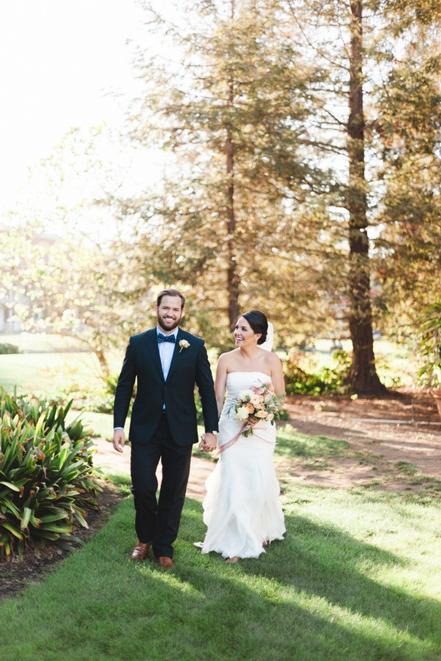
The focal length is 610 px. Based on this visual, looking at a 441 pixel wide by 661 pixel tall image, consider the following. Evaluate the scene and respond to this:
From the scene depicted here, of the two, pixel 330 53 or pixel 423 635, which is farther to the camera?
pixel 330 53

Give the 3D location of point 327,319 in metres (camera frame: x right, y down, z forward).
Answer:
(2.34, -0.24, 13.30)

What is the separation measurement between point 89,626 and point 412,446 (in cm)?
689

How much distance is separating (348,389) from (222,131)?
262 inches

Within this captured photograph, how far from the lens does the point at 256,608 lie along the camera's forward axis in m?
3.66

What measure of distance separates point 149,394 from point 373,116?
11.5 metres

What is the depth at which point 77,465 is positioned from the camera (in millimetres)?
5160

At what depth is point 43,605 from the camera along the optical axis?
364cm

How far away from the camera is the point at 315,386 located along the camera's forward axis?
14898mm

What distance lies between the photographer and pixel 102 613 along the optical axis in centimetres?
356

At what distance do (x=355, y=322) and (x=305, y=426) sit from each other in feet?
13.5

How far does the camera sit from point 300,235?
12.4 metres

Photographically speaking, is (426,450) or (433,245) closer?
(426,450)

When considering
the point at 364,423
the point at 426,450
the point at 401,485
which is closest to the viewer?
the point at 401,485

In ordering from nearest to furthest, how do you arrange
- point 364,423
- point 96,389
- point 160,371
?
point 160,371 → point 364,423 → point 96,389

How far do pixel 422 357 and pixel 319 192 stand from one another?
3.81 metres

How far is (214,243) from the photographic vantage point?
11758mm

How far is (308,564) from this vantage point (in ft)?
14.5

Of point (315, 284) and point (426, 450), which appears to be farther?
point (315, 284)

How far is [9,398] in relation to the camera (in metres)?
6.08

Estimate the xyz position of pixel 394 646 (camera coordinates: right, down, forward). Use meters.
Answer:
(0.93, 1.69, 3.25)

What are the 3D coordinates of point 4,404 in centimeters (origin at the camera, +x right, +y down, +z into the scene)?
(-208, 71, 585)

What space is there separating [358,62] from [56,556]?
11.2 m
